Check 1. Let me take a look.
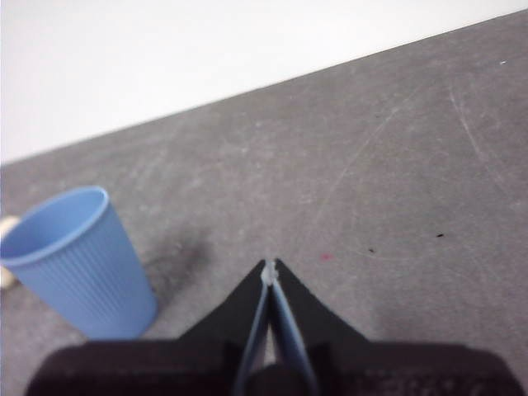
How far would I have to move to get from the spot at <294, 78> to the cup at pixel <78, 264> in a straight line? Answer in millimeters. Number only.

584

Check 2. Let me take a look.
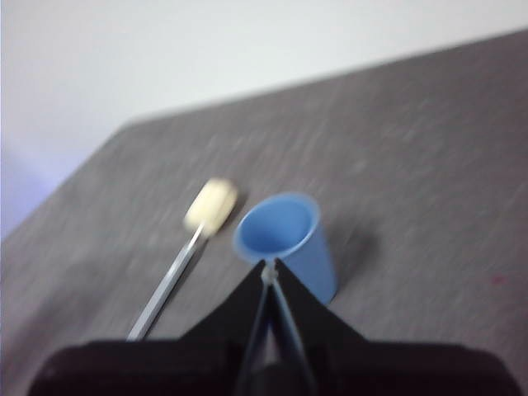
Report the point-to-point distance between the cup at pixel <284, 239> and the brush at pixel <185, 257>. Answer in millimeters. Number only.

179

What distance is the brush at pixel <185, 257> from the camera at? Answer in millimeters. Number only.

522

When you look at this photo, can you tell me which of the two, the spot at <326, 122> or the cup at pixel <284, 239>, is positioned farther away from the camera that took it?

spot at <326, 122>

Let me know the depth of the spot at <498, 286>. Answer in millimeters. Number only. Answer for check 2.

335

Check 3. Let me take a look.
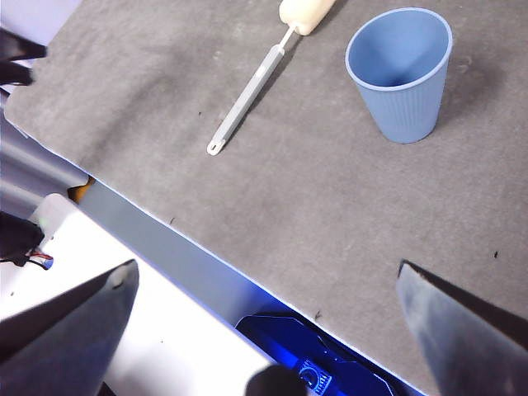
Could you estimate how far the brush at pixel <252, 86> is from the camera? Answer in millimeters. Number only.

493

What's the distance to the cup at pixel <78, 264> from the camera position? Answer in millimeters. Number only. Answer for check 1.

244

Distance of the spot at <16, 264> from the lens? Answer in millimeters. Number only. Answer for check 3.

527

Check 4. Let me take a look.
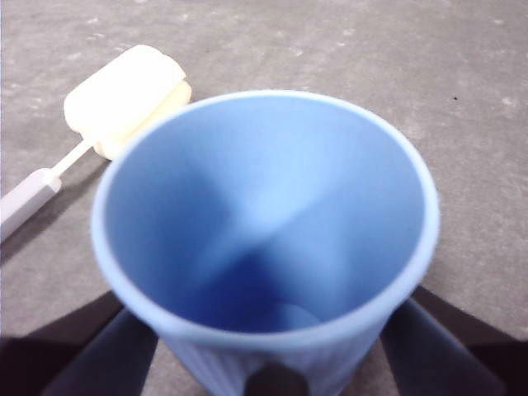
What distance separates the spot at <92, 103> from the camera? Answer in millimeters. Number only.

230

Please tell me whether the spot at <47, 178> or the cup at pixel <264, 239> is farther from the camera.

spot at <47, 178>

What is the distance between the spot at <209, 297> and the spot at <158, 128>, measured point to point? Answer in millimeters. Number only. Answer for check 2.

604

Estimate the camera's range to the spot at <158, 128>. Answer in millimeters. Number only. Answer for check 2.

945

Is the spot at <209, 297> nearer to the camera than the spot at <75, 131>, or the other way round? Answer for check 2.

spot at <209, 297>

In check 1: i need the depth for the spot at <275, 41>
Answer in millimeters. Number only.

698

